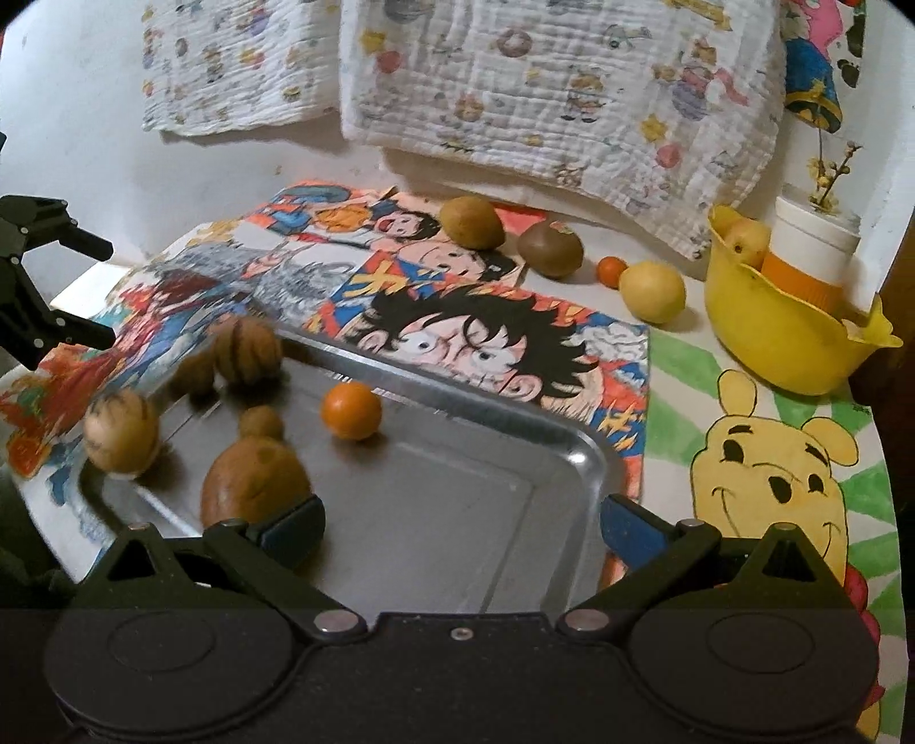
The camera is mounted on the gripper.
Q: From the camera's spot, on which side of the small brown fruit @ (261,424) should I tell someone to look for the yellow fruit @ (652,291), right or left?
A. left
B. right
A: B
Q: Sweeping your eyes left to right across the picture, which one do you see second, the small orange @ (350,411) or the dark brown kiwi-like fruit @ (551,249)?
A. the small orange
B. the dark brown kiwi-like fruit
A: B
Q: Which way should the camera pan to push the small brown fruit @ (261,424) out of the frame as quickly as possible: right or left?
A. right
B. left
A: A
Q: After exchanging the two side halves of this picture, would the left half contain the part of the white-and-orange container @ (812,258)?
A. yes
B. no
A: A
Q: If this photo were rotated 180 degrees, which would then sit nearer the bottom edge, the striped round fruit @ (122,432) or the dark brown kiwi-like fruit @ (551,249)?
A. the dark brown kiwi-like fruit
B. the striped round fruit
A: A
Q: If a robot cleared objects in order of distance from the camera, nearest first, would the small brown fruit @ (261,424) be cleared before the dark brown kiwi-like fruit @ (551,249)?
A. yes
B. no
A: A
